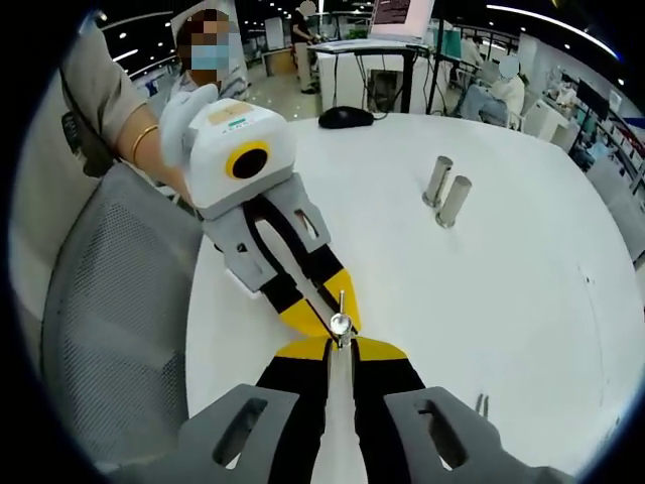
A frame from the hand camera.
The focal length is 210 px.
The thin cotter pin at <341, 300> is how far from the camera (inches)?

5.6

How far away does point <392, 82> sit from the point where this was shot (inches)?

71.4

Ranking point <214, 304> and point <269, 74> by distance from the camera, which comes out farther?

point <269, 74>

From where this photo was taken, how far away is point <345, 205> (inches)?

10.1

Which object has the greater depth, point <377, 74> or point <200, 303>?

point <377, 74>

